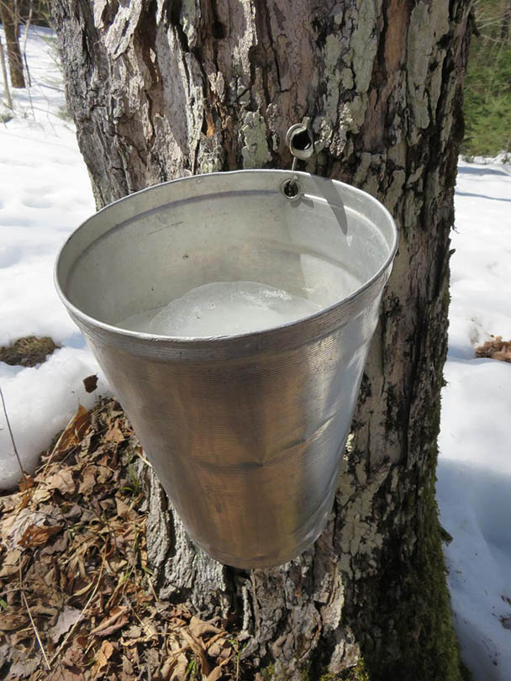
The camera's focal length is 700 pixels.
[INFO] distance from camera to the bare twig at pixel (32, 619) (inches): 38.3
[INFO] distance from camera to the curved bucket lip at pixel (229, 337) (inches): 19.0
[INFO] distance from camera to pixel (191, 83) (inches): 28.2
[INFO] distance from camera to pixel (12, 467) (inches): 45.0
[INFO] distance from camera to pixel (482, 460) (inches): 51.3
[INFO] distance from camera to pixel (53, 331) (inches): 55.5
